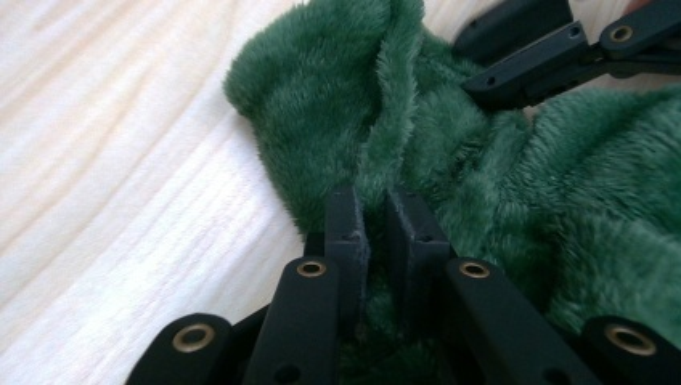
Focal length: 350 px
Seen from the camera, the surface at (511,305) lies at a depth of 5.9 centimeters.
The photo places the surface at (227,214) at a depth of 12.6 centimeters.
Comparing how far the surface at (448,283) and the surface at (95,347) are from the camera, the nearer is the surface at (448,283).
